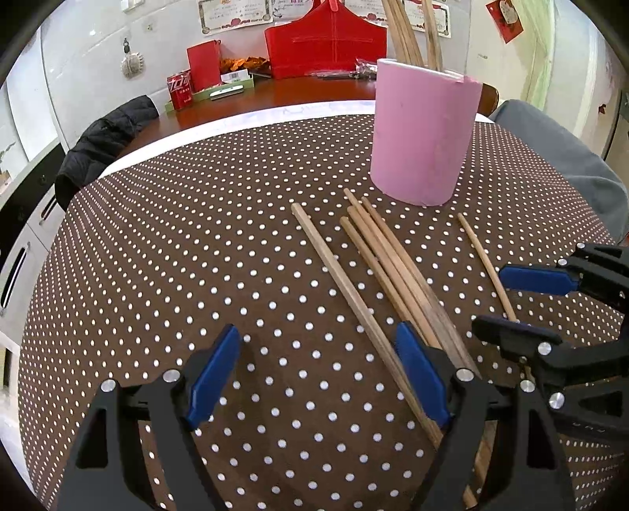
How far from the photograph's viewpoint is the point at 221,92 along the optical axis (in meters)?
0.52

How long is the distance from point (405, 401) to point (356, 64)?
36.17 inches

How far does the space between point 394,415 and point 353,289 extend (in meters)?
0.07

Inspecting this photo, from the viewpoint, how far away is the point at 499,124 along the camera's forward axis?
0.42 metres

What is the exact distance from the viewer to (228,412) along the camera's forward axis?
99 mm

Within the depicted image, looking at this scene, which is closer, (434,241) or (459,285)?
(459,285)

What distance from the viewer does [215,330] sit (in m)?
0.13

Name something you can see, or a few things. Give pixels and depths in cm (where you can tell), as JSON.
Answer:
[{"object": "grey chair", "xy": [558, 149]}, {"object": "pink cylindrical holder", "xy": [421, 134], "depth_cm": 13.5}, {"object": "red can", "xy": [180, 91], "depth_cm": 46.7}, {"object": "brown polka-dot tablecloth", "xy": [197, 244], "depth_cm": 16.8}, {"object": "black jacket", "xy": [102, 142]}, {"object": "red bag", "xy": [326, 43]}]

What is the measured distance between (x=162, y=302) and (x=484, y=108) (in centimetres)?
86.5

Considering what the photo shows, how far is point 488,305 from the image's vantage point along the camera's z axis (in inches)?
5.03

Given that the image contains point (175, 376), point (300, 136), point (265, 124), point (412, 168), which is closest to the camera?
point (175, 376)

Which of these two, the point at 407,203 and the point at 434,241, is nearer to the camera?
the point at 434,241

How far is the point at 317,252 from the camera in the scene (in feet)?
0.52

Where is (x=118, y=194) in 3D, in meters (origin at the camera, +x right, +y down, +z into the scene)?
(-0.260, -0.089, 0.231)

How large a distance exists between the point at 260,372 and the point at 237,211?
0.13 metres

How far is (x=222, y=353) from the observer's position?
0.302 feet

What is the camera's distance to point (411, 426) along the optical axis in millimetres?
92

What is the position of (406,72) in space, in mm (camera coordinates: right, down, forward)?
(56, -118, 108)
